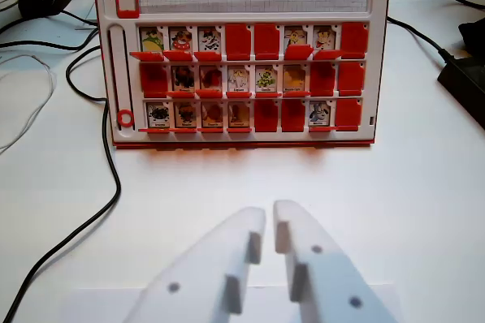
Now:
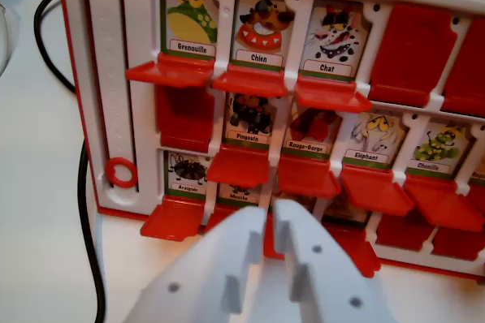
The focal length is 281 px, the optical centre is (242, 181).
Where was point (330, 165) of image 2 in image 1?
[222, 94]
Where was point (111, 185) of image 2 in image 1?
[120, 127]
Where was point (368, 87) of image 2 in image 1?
[226, 55]
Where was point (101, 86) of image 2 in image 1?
[116, 74]
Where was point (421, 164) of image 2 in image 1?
[262, 89]
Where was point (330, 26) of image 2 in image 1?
[206, 37]
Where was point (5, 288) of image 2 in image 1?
[60, 188]
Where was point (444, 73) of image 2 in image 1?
[252, 46]
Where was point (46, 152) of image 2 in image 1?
[79, 128]
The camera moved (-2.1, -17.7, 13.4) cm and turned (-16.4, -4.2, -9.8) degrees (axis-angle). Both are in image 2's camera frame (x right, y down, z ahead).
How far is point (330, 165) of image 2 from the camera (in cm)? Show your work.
In image 1: (222, 94)
Lens distortion: small
With the camera's turn undone = (222, 94) rotated by (16.4, 4.2, 9.8) degrees = (266, -6)
Parallax in y = -6 - 165 = -171 px
Pixels from centre = -6 - 181 = -187 px
Depth = (focal length * move down - pixels from centre * move ahead) / parallax = (281 * (-17.7) - (-187) * 13.4) / (-171) = (-4973.7 - (-2505.8)) / (-171) = -2467.9 / (-171) = 14.4 cm
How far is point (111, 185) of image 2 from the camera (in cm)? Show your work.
In image 1: (120, 127)
Lens distortion: small
With the camera's turn undone = (120, 127) rotated by (16.4, 4.2, 9.8) degrees = (150, 18)
Parallax in y = 18 - 185 = -167 px
Pixels from centre = 18 - 181 = -163 px
Depth = (focal length * move down - pixels from centre * move ahead) / parallax = (281 * (-17.7) - (-163) * 13.4) / (-167) = (-4973.7 - (-2184.2)) / (-167) = -2789.5 / (-167) = 16.7 cm
